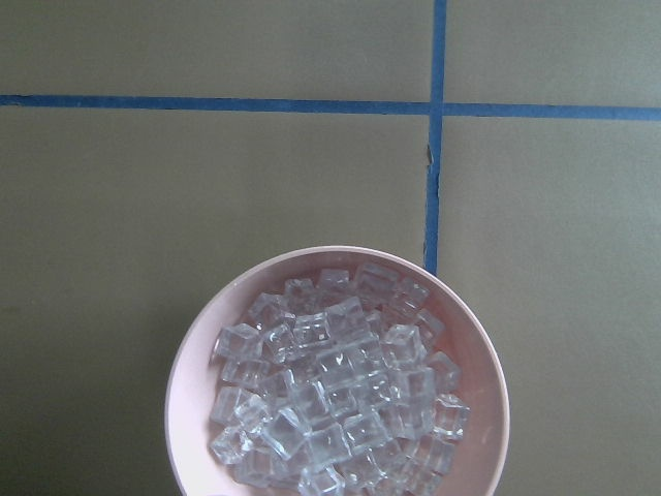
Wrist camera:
**Question:** Does the width of the ice @ (240, 341) exceed 1.6in?
**Answer:** no

**Question:** Need depth of the ice @ (240, 341) from the camera. (Unit: inches) Leave out the unit.
**Answer:** 12.8

